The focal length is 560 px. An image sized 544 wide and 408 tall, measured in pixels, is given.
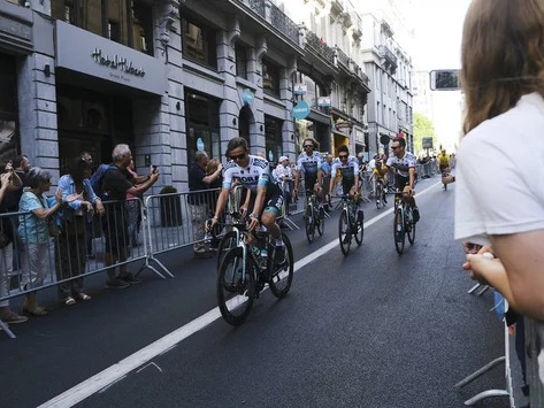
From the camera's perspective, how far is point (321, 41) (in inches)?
1267

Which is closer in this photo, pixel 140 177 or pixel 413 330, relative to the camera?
pixel 413 330

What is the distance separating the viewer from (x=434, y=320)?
16.7 feet

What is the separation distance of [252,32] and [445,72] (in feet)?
63.5

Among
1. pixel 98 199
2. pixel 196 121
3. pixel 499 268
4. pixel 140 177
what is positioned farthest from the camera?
pixel 196 121

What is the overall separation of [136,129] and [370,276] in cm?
1132

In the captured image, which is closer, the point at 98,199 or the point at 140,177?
the point at 98,199

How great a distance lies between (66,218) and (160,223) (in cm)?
252

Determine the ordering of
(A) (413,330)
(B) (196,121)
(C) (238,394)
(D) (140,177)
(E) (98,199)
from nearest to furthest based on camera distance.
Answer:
(C) (238,394) < (A) (413,330) < (E) (98,199) < (D) (140,177) < (B) (196,121)

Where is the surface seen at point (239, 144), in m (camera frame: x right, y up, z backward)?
(-0.36, 0.67, -6.31)

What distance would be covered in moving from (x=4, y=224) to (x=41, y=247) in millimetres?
602

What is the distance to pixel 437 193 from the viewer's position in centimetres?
2185

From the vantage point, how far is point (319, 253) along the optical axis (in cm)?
917

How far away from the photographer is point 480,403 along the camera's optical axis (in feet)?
10.7

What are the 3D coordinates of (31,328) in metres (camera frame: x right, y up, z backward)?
(-2.38, -1.23, -5.63)

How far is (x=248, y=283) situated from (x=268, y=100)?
67.3ft

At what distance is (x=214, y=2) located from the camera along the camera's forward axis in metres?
19.8

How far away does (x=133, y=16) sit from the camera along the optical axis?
639 inches

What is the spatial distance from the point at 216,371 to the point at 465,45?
3.23m

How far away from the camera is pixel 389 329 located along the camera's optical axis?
4845 millimetres

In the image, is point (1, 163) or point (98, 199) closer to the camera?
point (98, 199)

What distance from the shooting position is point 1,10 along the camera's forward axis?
1110 centimetres

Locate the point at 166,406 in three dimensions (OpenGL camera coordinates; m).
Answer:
(-0.65, -1.24, -3.44)
